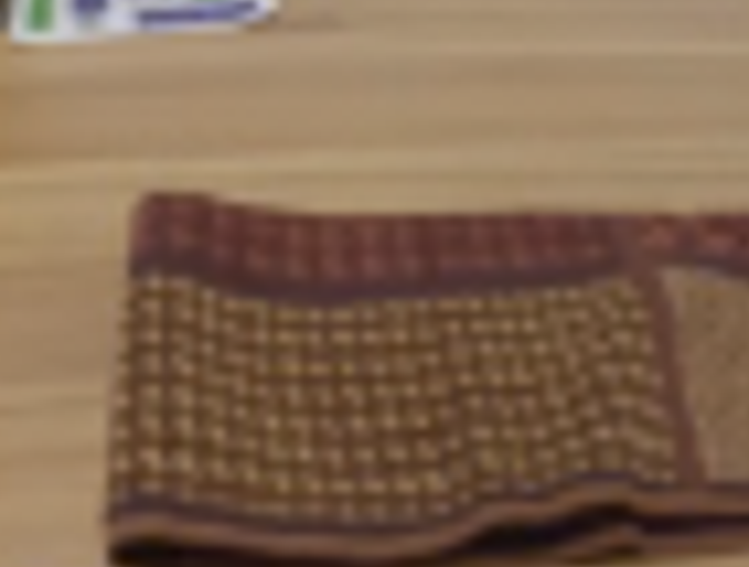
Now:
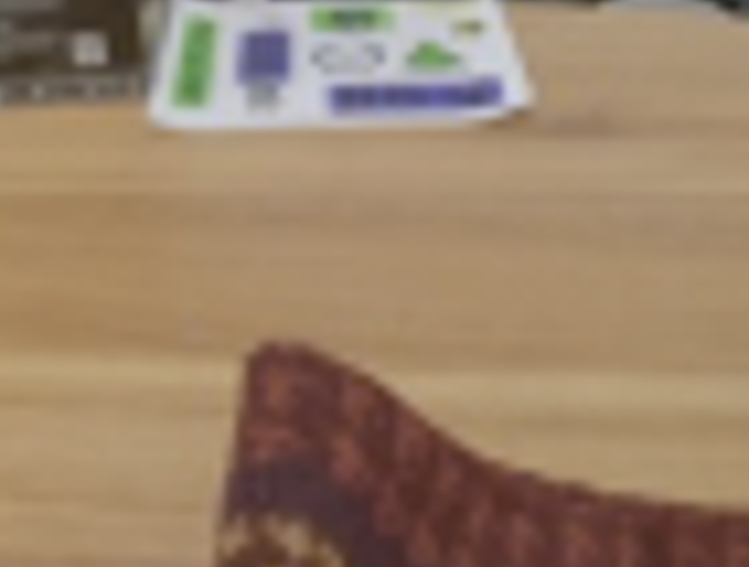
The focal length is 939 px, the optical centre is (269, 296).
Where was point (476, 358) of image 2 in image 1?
[234, 151]
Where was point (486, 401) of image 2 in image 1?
[240, 172]
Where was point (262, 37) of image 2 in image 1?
out of view
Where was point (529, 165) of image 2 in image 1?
[274, 48]
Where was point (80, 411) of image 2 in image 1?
out of view
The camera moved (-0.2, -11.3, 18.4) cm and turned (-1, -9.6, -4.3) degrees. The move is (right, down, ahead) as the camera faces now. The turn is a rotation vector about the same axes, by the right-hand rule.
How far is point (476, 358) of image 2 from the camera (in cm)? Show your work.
Same point in image 1: (234, 151)
Lens distortion: small
Without the rotation = (234, 151) rotated by (1, 9.6, 4.3) degrees = (404, 137)
Shift in y = 137 − 358 = -221 px
Pixels from centre = 137 − 296 = -159 px
Depth = (focal length × move down − pixels from centre × move ahead) ÷ shift = (939 × (-11.3) − (-159) × 18.4) ÷ (-221) = (-10610.7 − (-2925.6)) ÷ (-221) = -7685.1 ÷ (-221) = 34.8 cm
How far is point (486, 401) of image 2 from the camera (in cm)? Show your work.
Same point in image 1: (240, 172)
Lens distortion: small
Without the rotation = (240, 172) rotated by (1, 9.6, 4.3) degrees = (408, 158)
Shift in y = 158 − 401 = -243 px
Pixels from centre = 158 − 296 = -138 px
Depth = (focal length × move down − pixels from centre × move ahead) ÷ shift = (939 × (-11.3) − (-138) × 18.4) ÷ (-243) = (-10610.7 − (-2539.2)) ÷ (-243) = -8071.5 ÷ (-243) = 33.2 cm
